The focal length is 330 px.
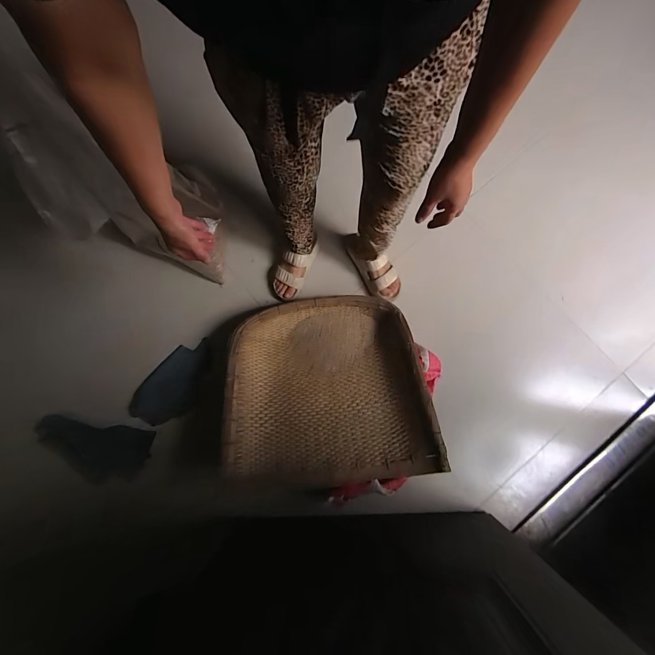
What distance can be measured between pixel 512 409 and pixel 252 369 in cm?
94.6

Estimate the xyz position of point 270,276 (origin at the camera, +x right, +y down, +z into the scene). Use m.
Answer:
(-0.210, -0.187, 1.222)

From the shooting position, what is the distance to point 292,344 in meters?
1.13

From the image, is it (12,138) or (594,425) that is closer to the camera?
(12,138)

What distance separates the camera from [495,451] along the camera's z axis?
1.16 meters

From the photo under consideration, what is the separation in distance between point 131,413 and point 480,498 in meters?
1.21

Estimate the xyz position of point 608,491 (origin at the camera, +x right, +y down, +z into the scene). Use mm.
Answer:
(909, 530, 1070)

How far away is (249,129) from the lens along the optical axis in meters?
0.60

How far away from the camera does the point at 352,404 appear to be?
1029mm

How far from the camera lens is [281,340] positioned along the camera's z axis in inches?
44.85

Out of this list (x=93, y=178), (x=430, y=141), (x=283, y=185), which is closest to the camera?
(x=430, y=141)

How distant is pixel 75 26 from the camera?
26.9 centimetres

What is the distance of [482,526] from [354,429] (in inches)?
19.08

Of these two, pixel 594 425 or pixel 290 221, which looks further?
pixel 594 425

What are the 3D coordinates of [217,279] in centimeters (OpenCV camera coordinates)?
(-39.5, -17.4, 118.9)

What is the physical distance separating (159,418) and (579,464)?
142.3cm

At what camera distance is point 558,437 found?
3.695 feet

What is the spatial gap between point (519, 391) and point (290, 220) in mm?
1033

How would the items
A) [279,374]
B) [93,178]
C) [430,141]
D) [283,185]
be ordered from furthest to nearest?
[279,374] > [93,178] > [283,185] > [430,141]

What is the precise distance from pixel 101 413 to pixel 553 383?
1.59m

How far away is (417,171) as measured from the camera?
0.66 m

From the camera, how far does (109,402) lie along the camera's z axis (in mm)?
1122
